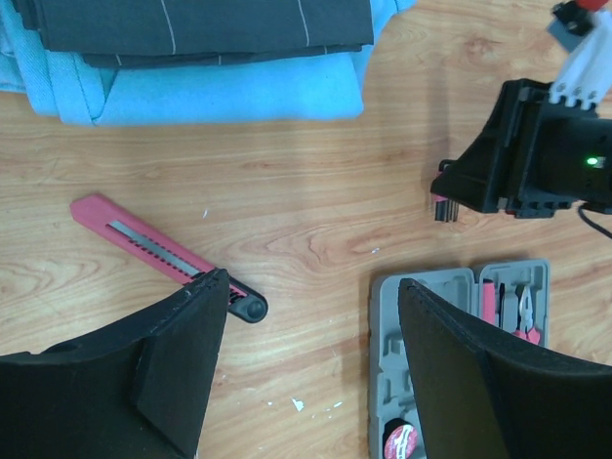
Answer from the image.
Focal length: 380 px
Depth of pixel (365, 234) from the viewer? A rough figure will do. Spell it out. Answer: thirty-seven centimetres
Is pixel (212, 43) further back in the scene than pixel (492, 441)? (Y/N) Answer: Y
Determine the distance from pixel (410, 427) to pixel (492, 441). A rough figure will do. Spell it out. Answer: thirty-five centimetres
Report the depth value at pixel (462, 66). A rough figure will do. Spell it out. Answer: forty-one centimetres
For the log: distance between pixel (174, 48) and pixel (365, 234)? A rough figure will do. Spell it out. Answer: twenty-two centimetres
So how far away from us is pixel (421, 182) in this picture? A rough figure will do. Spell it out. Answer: thirty-nine centimetres
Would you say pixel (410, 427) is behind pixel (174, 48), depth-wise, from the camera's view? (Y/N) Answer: Y
